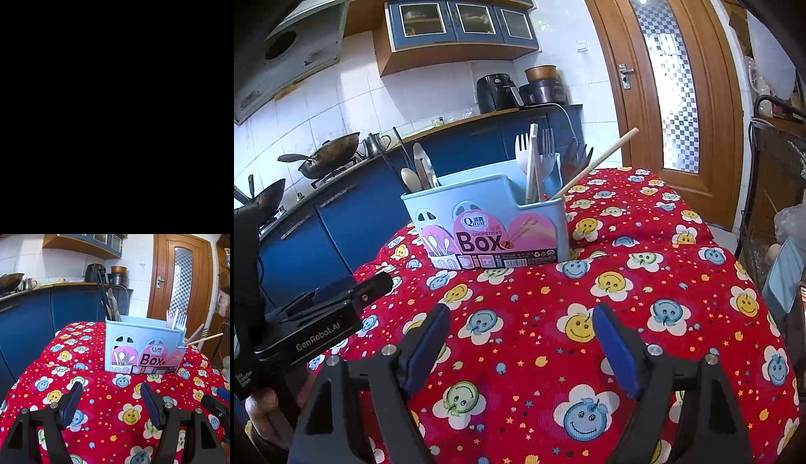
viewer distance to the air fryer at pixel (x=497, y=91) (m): 1.036
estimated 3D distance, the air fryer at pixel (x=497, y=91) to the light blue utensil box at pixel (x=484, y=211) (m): 1.202
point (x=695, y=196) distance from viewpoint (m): 1.060
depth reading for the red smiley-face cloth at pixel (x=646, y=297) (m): 0.164
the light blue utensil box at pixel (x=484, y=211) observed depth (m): 0.219
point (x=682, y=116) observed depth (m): 0.862
